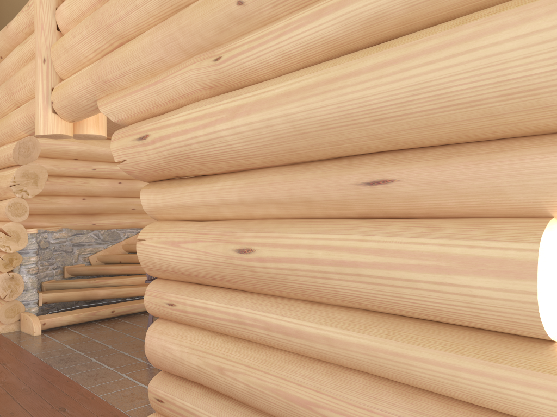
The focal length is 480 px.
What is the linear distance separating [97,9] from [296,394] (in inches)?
164

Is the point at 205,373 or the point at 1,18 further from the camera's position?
the point at 1,18

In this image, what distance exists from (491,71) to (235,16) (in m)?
1.72

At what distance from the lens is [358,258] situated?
7.18ft

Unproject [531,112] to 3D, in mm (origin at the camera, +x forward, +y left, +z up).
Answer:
(1728, -905, 344)

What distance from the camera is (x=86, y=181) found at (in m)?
9.10

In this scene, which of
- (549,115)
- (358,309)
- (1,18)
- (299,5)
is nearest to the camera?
(549,115)

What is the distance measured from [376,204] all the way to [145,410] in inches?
118

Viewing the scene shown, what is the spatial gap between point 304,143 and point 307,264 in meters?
0.62

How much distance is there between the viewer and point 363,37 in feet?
7.62

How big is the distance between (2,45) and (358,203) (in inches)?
268

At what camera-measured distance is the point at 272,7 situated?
107 inches

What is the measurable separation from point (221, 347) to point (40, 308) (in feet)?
21.0

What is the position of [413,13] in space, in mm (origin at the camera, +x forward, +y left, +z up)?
(2097, -588, 850)

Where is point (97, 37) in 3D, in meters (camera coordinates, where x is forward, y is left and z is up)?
(4.47, 1.68, 1.58)

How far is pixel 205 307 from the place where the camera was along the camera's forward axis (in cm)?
314

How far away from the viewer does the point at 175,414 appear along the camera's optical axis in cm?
342

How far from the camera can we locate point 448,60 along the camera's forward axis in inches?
72.7

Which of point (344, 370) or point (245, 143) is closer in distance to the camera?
point (344, 370)

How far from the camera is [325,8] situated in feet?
7.94

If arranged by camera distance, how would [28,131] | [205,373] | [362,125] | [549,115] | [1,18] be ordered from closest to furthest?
[549,115] < [362,125] < [205,373] < [28,131] < [1,18]

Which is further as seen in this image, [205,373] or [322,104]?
[205,373]

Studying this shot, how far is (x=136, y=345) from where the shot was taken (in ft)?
20.5
